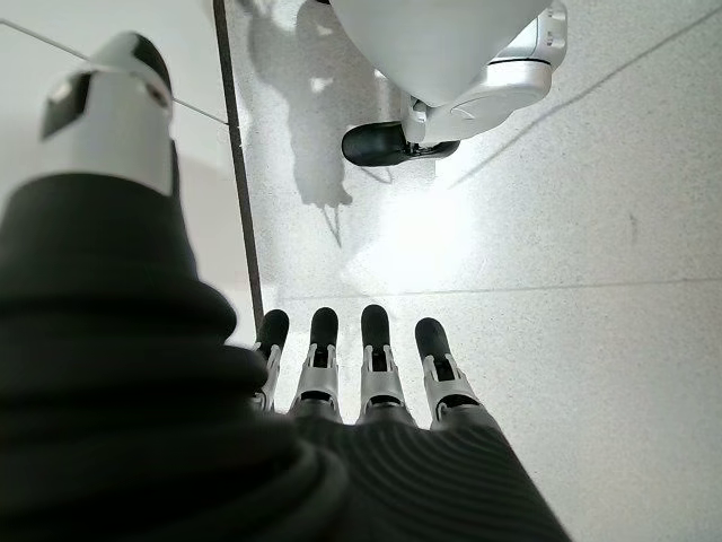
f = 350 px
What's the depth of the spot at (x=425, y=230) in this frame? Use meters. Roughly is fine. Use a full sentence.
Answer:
In camera coordinates, the spot at (x=425, y=230) has a depth of 0.61 m.
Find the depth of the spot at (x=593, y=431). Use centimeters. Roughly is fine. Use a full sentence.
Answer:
In camera coordinates, the spot at (x=593, y=431) has a depth of 63 cm.
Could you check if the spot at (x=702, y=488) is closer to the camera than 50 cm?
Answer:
No.
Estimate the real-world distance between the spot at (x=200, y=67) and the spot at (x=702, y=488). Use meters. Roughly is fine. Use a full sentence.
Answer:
Measured point to point, the spot at (x=200, y=67) and the spot at (x=702, y=488) are 1.07 m apart.
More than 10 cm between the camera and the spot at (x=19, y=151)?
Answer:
Yes.
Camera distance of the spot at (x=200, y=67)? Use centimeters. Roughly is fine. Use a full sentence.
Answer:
The estimated depth of the spot at (x=200, y=67) from the camera is 47 cm.
